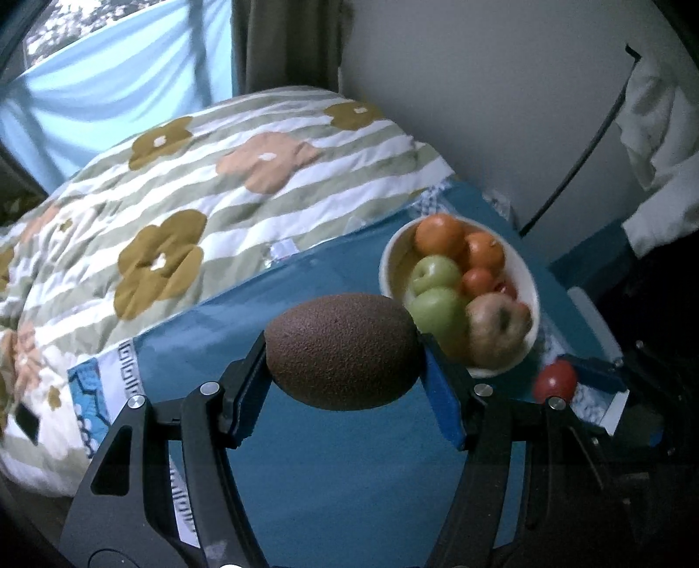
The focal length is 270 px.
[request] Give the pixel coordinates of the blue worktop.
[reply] (331, 472)
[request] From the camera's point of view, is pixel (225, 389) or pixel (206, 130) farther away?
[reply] Pixel (206, 130) is farther.
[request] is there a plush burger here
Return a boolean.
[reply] false
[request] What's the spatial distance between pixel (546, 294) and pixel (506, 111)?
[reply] approx 25.9in
